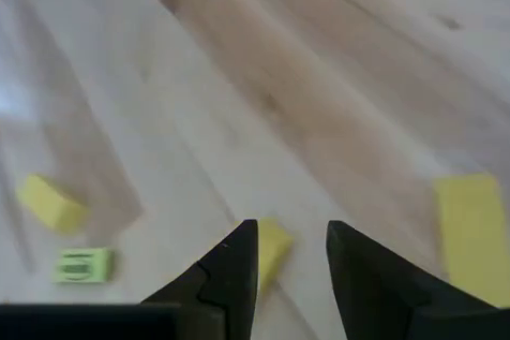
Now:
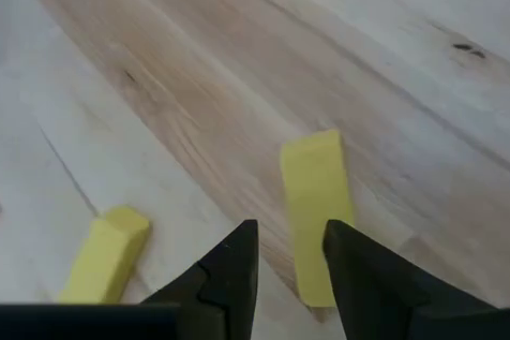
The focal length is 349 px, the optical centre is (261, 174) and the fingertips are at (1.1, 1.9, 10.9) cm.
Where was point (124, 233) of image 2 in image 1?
[271, 244]
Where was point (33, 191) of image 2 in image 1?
[175, 197]
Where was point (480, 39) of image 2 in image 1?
out of view
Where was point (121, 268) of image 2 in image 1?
[267, 277]
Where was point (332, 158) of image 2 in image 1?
[489, 203]
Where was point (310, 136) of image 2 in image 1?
[461, 178]
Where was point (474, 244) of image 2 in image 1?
out of view
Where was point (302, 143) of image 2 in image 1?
[454, 184]
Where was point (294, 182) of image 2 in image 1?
[450, 221]
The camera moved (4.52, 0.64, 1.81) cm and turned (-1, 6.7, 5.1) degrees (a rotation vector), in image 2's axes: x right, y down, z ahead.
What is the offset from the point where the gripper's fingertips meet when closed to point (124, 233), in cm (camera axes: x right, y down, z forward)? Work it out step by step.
Same point in image 1: (271, 244)
Lens distortion: small
Corrected for the turn = (271, 244) rotated by (1, -6.7, -5.1) degrees = (236, 239)
Parallax in x = 236 - 124 = 112 px
Pixels from centre = 236 - 261 = -25 px
Depth = (focal length · move right - pixels from centre · move ahead) / parallax = (349 · 4.52 - (-25) · 1.81) / 112 = (1577.48 - (-45.25)) / 112 = 1622.73 / 112 = 14.5 cm
Right of the camera = (x - centre x) · depth / focal length = (124 - 261) · 14.5 / 349 = -5.7 cm
Down from the camera = (y - centre y) · depth / focal length = (233 - 174) · 14.5 / 349 = 2.5 cm
From the fingertips = (right, down, depth) - fingertips = (-5.7, 2.5, 14.5) - (1.1, 1.9, 10.9) = (-6.8, 0.6, 3.6) cm
Between the fingers? no
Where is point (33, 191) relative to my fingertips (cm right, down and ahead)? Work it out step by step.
Same point in image 1: (175, 197)
Lens distortion: small
Corrected for the turn = (175, 197) rotated by (1, -6.7, -5.1) degrees = (133, 201)
Parallax in x = 133 - 33 = 100 px
Pixels from centre = 133 - 261 = -128 px
Depth = (focal length · move right - pixels from centre · move ahead) / parallax = (349 · 4.52 - (-128) · 1.81) / 100 = (1577.48 - (-231.68)) / 100 = 1809.16 / 100 = 18.1 cm
Right of the camera = (x - centre x) · depth / focal length = (33 - 261) · 18.1 / 349 = -11.8 cm
Down from the camera = (y - centre y) · depth / focal length = (191 - 174) · 18.1 / 349 = 0.9 cm
From the fingertips = (right, down, depth) - fingertips = (-11.8, 0.9, 18.1) - (1.1, 1.9, 10.9) = (-12.9, -1.0, 7.2) cm
Between the fingers? no
